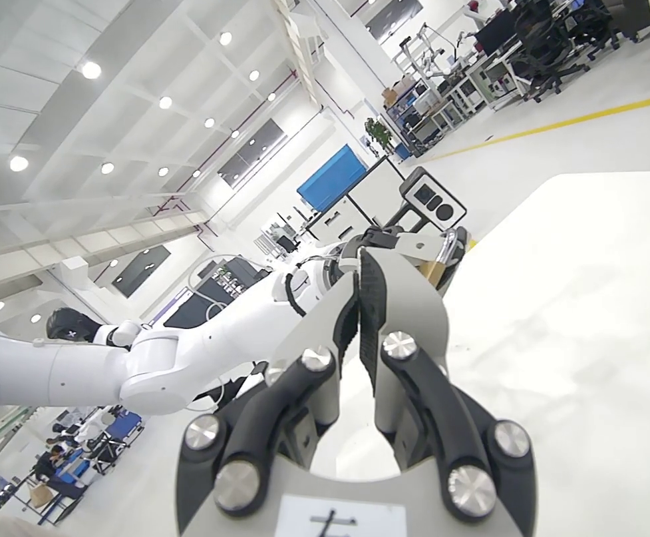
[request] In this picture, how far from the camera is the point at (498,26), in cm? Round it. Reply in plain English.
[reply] About 397 cm.
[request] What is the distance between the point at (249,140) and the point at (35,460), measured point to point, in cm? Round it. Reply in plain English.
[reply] They're about 630 cm apart.
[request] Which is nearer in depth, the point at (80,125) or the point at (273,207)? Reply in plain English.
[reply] The point at (80,125) is closer.
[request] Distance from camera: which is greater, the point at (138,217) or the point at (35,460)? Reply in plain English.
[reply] The more distant is the point at (138,217).
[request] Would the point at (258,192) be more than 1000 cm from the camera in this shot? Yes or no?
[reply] No.
